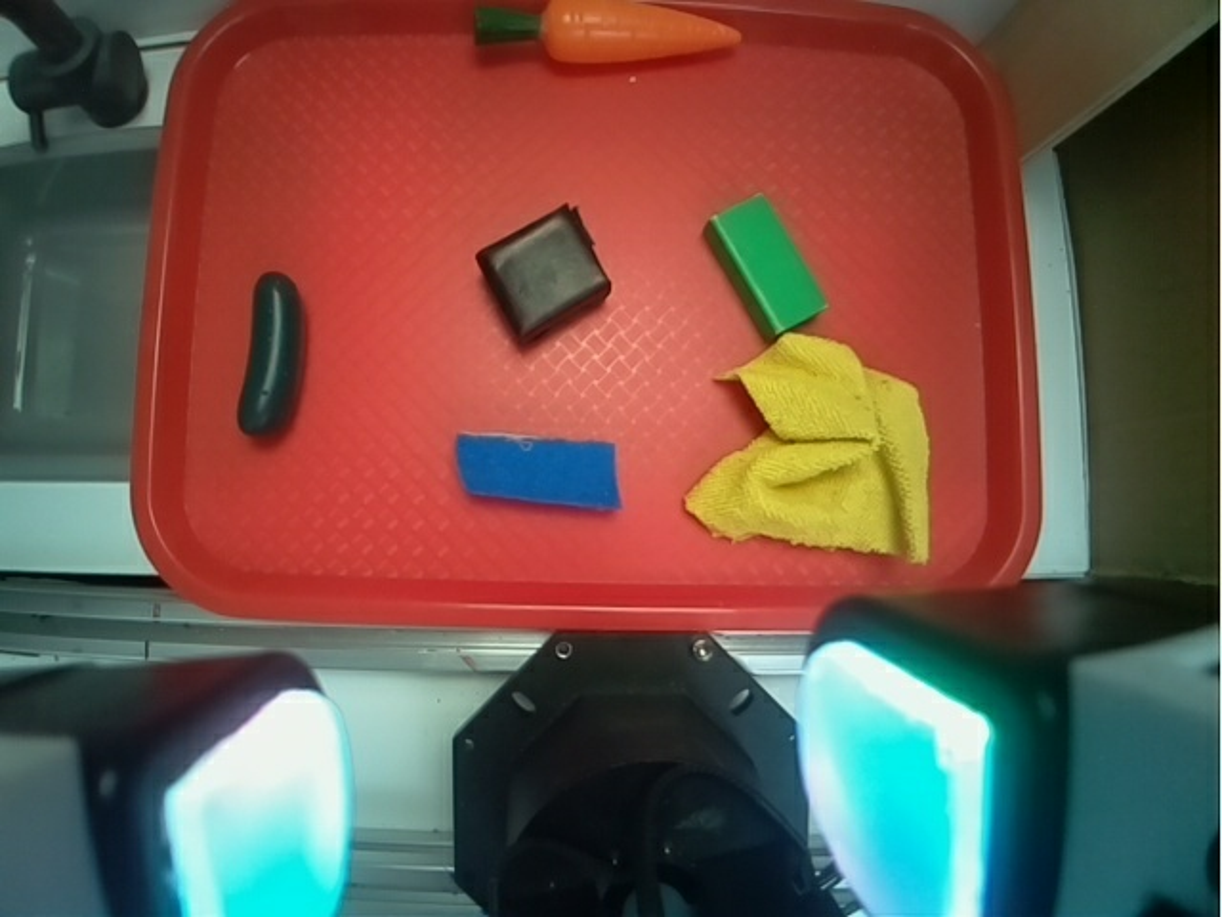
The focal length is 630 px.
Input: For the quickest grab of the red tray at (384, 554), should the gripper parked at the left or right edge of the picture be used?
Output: Left
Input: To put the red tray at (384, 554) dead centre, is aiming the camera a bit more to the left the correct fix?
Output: Yes
